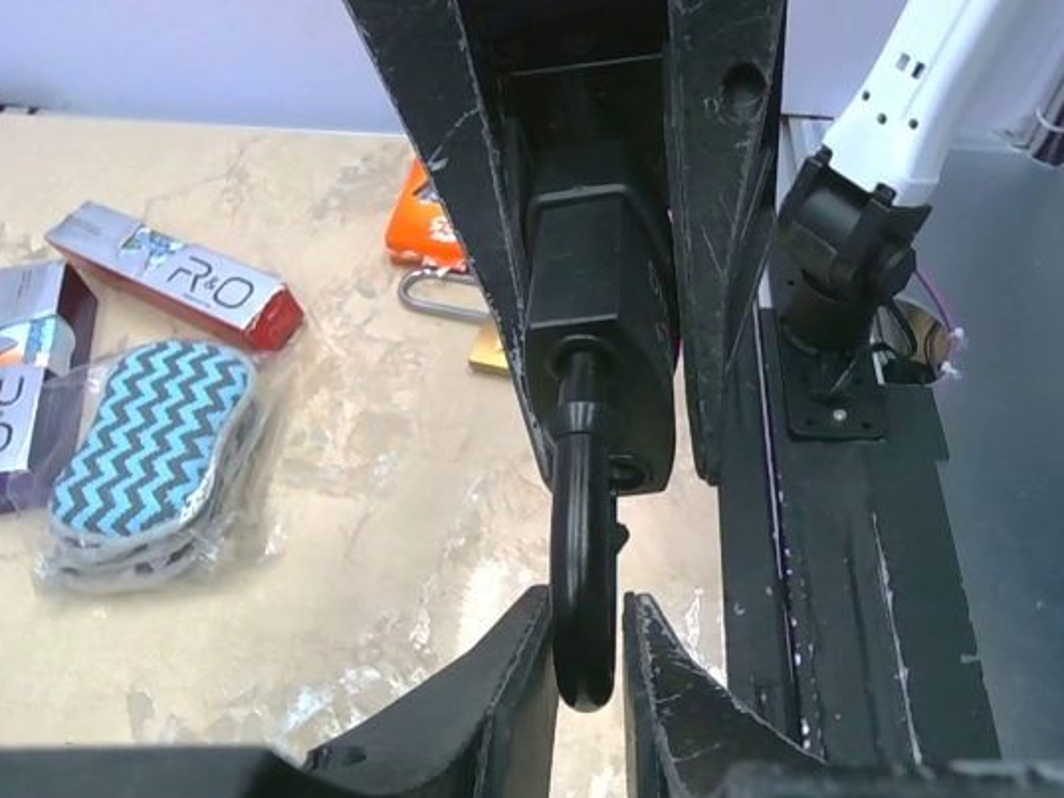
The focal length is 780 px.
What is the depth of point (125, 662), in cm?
43.8
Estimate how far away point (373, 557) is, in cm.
48.3
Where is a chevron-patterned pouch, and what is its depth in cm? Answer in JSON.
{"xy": [147, 486], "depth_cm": 43.4}
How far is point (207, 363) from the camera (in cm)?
48.9
